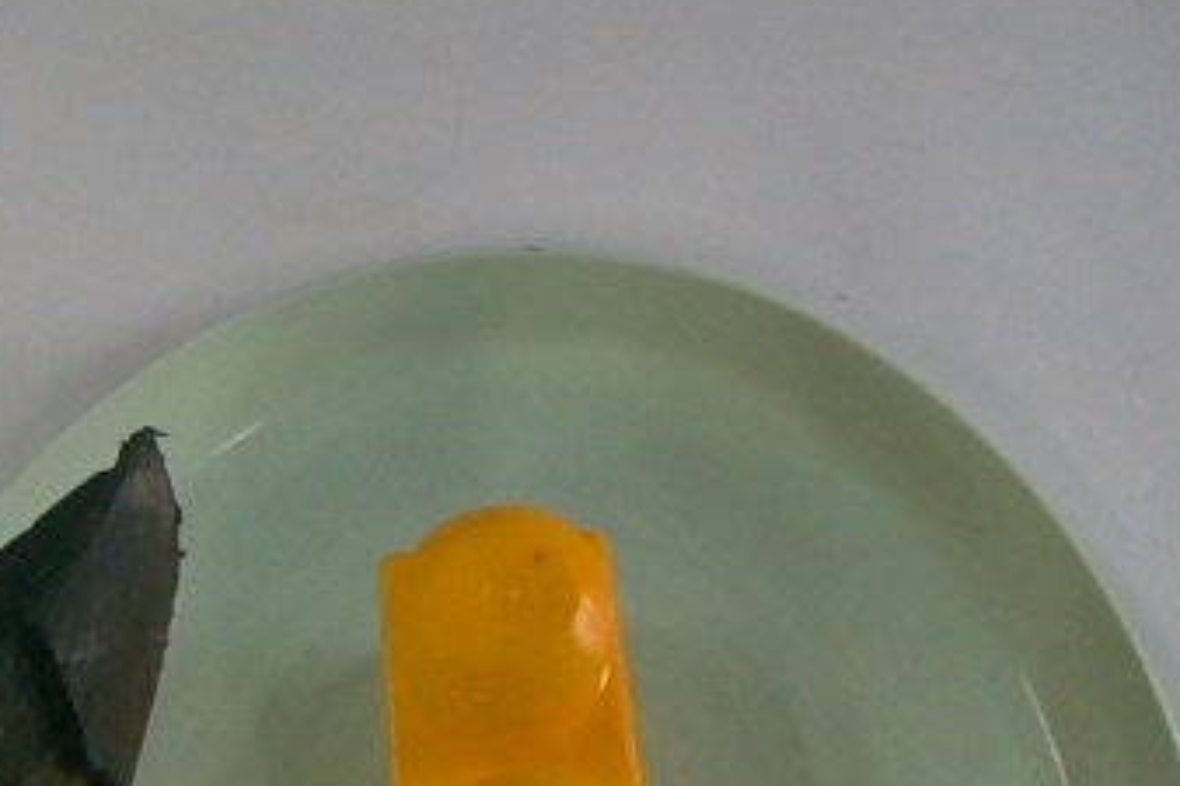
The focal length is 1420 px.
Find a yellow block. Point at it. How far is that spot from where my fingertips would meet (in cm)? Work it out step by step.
Where the fingertips would meet: pixel (748, 535), depth ≈ 10.0 cm
Yellow block: pixel (521, 770), depth ≈ 15.5 cm
Forward = object depth - fingertip depth = 15.5 - 10.0 = 5.5 cm
Right of the fingertips ≈ -2.0 cm
Down from the fingertips ≈ 3.8 cm
Total distance = sqrt(forward^2 + right^2 + down^2) = sqrt(5.5^2 + (-2.0)^2 + 3.8^2) = 7.0 cm
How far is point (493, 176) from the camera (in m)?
0.28
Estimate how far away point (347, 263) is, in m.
0.26
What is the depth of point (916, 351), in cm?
25.9
